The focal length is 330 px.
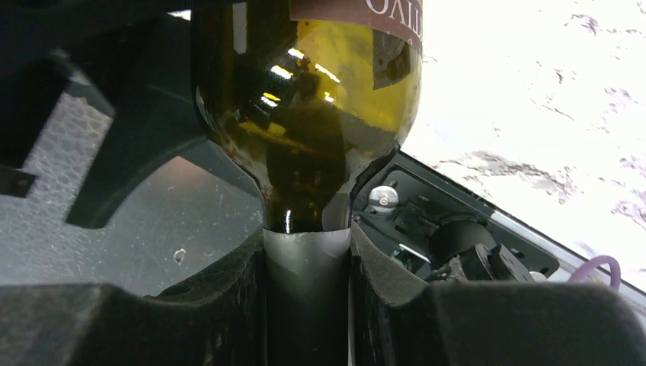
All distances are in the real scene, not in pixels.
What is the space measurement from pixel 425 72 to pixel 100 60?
0.242 meters

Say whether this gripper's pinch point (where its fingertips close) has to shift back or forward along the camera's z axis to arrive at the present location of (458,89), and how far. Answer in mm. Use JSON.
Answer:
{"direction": "forward", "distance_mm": 135}

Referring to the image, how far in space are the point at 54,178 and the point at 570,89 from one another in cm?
55.3

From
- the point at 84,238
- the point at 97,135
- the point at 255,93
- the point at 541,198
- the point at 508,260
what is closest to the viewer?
the point at 255,93

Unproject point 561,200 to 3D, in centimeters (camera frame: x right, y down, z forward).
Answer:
(22.4, 1.5, 31.0)

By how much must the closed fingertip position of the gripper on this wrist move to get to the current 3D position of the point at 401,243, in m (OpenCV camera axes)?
(0.087, 0.043, 0.201)

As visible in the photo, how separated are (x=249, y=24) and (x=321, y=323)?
0.087 metres

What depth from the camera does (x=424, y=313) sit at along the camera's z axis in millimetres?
43

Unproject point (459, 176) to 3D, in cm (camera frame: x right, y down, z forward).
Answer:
(13.0, -0.8, 31.7)

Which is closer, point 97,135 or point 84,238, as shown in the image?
point 97,135

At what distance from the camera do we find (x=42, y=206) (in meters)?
0.423

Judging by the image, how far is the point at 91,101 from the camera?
346mm

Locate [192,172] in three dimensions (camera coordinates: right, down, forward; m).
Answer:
(-0.145, -0.013, 0.363)

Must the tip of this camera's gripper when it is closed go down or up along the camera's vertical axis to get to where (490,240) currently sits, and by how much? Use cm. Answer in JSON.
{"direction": "down", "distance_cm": 3.3}

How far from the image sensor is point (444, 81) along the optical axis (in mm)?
284

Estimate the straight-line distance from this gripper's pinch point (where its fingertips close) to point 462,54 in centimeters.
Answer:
21.4

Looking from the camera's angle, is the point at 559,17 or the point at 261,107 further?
the point at 559,17

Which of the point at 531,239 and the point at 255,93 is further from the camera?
the point at 531,239

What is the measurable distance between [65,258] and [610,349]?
58.4 cm

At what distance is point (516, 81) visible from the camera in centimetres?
27.4

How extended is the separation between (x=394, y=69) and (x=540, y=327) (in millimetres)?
73

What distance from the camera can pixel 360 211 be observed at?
0.346 meters

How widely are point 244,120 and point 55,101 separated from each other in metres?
0.085

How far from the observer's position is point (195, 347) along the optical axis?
0.186ft

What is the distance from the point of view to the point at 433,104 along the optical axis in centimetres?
29.3

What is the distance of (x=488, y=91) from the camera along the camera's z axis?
0.281 m

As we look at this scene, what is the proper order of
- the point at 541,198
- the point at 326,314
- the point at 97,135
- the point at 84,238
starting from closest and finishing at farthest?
the point at 326,314
the point at 541,198
the point at 97,135
the point at 84,238
